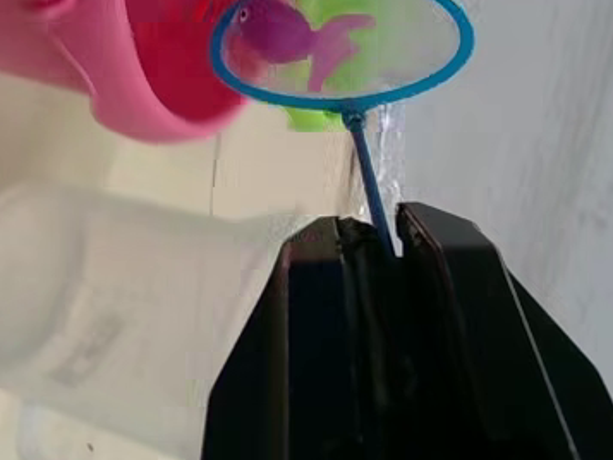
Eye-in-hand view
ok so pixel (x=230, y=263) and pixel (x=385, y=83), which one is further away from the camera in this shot Pixel (x=230, y=263), I'd say.
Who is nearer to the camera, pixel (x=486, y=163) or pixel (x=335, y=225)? Pixel (x=335, y=225) is the nearer one.
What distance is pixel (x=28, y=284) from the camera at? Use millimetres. Approximately 263 mm.
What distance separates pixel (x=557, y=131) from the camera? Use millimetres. That's 771 mm.
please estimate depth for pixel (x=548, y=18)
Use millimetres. It's about 740 mm away.
